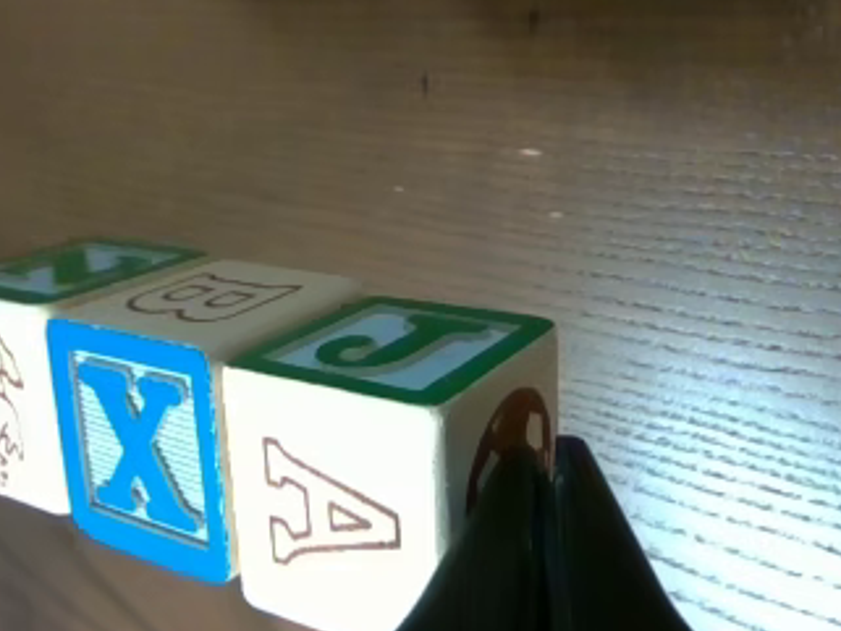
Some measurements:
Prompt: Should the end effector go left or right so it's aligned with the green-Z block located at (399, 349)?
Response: left

